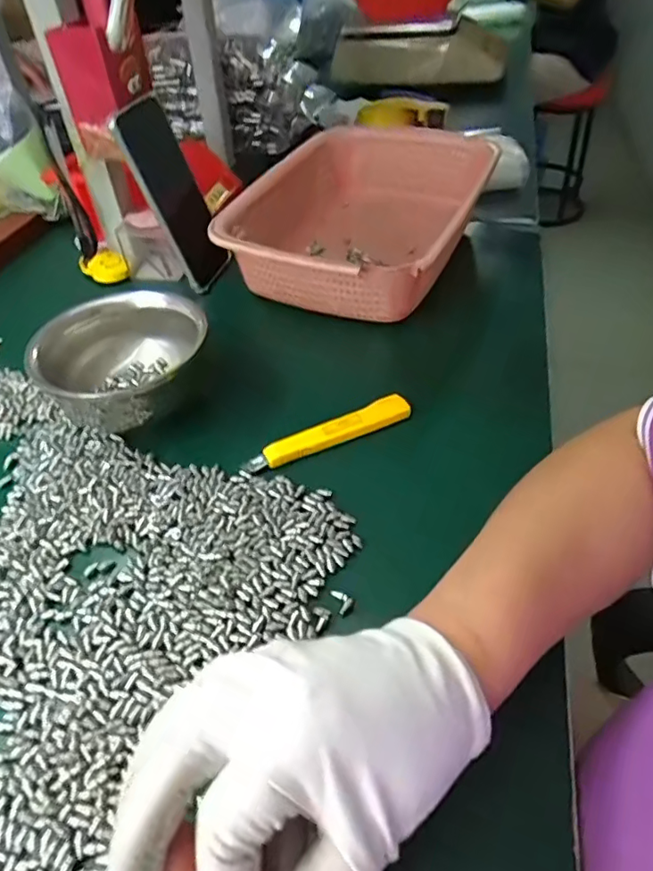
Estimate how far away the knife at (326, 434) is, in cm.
40.1
